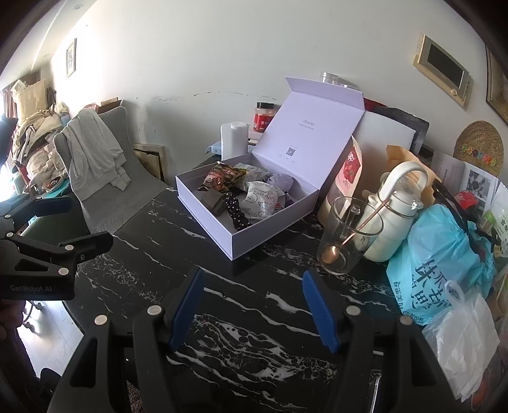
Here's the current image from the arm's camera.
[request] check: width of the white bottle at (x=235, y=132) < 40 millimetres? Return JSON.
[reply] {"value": false}
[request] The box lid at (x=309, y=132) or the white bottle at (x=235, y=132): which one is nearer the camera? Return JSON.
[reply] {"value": "box lid"}
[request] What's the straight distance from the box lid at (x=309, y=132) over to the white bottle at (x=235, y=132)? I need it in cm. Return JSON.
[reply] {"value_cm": 19.6}
